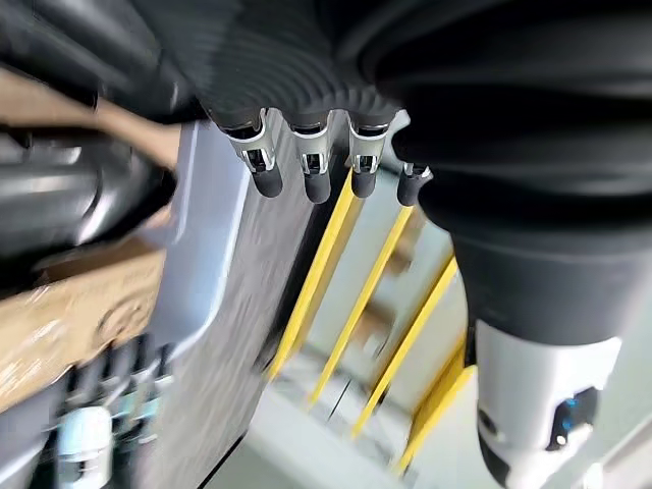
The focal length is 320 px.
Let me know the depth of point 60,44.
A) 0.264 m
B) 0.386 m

A)

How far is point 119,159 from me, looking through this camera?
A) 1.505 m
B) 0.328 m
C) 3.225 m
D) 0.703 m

B)

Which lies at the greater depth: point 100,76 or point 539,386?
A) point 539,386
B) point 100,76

B)

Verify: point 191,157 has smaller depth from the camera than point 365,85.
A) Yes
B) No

B)

